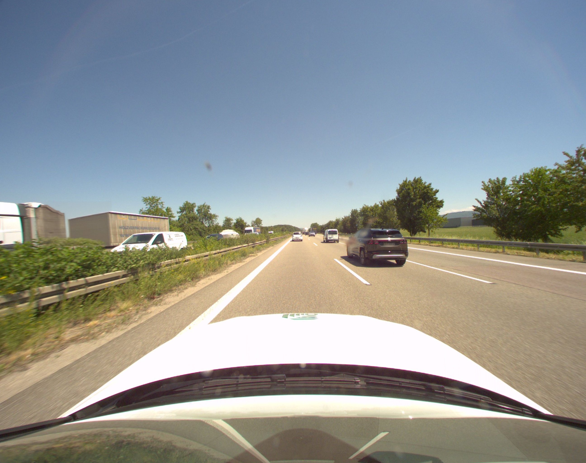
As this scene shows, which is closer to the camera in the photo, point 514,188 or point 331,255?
point 331,255

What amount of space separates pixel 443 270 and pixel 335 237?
64.5 ft

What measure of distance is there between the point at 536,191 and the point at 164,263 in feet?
84.4

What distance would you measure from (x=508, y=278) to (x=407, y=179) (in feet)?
111

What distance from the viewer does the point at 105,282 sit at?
178 inches

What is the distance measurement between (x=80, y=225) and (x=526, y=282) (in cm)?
2431

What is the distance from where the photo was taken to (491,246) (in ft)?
56.7

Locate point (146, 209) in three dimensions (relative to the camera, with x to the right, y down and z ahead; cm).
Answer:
(-2783, -370, 4057)

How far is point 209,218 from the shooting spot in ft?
207

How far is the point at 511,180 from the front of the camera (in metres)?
17.8

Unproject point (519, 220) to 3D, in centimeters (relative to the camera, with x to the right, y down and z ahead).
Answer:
(1858, -81, 1831)

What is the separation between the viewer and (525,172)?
17.4 metres

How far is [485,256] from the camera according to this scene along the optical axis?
12052 millimetres

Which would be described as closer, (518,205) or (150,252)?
(150,252)

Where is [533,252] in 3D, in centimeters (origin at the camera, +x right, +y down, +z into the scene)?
(1421, 133, 1317)

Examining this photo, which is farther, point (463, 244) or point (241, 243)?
point (463, 244)

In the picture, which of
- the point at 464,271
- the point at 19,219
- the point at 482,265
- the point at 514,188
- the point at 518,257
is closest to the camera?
the point at 464,271

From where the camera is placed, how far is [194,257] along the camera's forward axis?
735 centimetres

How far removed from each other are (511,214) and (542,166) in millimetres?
4031

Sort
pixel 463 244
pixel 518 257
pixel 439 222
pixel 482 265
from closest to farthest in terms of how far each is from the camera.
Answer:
pixel 482 265 < pixel 518 257 < pixel 463 244 < pixel 439 222

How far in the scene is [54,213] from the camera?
14312 mm

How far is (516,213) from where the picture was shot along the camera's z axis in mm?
18144

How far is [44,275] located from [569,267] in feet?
51.1
